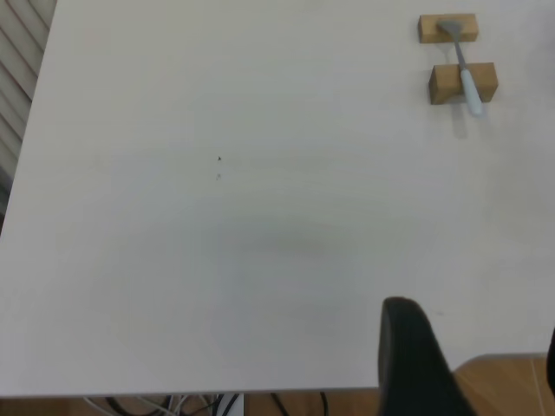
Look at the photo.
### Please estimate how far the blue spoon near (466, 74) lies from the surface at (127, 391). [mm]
Measured in 3D, the distance from the blue spoon near (466, 74) to the surface at (127, 391) is 434 mm.

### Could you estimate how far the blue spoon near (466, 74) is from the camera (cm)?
In camera coordinates, the blue spoon near (466, 74) has a depth of 53.1 cm.

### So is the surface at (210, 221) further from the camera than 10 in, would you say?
Yep.

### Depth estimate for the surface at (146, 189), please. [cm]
The z-distance from the camera to the surface at (146, 189) is 53.6 cm.

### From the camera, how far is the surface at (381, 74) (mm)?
From where the picture was taken, the surface at (381, 74) is about 579 mm away.

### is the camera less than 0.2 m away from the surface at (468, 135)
Nope.

